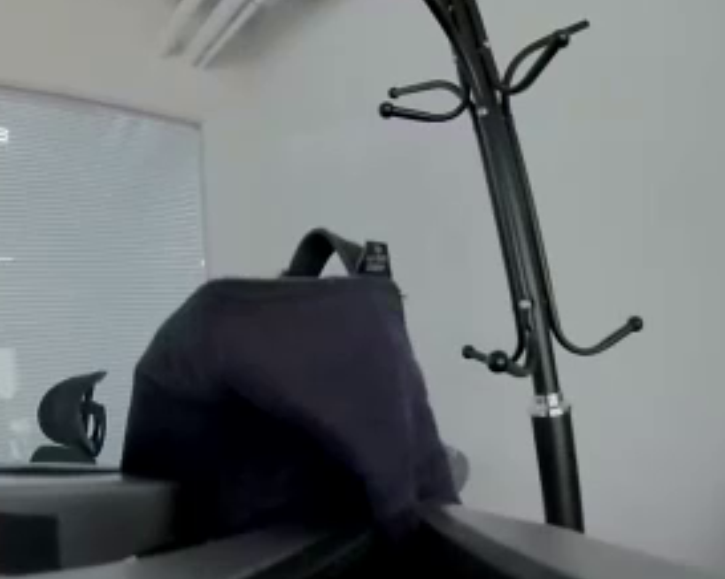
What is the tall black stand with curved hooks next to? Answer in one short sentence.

The tall black stand is next to a dark bag with a handle on top.

Find the distance between the coat stand located at (508, 216) and the camera. Measure in metres.

0.5

Does the surface at (444, 224) sit beyond the 0.6 m mark from the camera? (Y/N)

Y

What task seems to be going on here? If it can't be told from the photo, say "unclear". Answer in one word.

unclear

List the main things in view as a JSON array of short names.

["dark bag", "black coat stand", "black chair", "window blinds", "wall", "gripper"]

